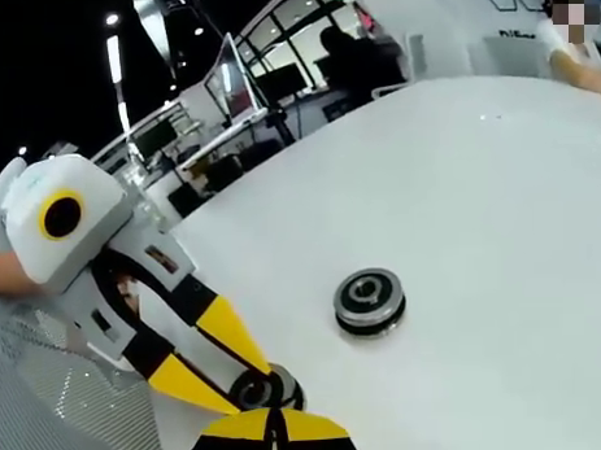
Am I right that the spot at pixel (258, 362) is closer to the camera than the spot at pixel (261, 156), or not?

Yes

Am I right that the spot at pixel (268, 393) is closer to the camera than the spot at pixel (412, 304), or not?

Yes

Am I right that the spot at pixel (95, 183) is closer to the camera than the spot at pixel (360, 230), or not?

Yes

